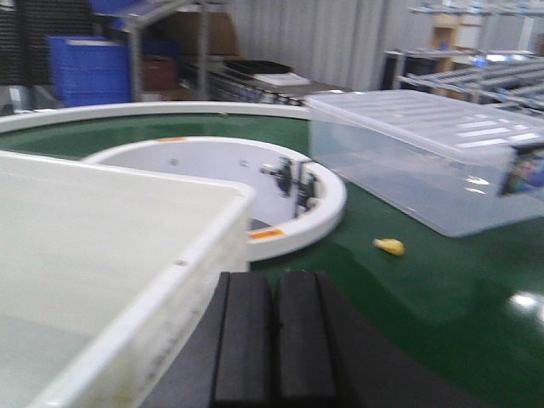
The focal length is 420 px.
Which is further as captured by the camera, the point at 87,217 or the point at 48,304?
the point at 48,304

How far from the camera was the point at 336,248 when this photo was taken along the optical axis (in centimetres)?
74.2

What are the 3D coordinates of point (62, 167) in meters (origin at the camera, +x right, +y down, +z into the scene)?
(-0.218, -0.024, 0.447)

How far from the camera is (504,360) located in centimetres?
50.6

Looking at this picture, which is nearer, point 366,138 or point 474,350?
point 474,350

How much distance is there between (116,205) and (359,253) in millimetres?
434

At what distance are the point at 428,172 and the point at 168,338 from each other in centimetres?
65.3

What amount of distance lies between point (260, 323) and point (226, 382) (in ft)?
0.065

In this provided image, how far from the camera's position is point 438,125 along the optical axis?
3.032 feet

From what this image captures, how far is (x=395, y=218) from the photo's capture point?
0.862 m

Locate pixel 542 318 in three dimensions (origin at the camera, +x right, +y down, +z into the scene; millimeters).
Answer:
(370, 174, 578)

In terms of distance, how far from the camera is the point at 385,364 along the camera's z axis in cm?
8.3

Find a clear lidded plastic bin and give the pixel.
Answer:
(416, 153)

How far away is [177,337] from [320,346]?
21.3cm

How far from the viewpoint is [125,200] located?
437mm

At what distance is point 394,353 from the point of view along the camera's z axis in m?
0.087

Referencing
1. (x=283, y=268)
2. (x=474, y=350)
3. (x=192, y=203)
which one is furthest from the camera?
(x=283, y=268)

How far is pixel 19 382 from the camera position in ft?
1.505
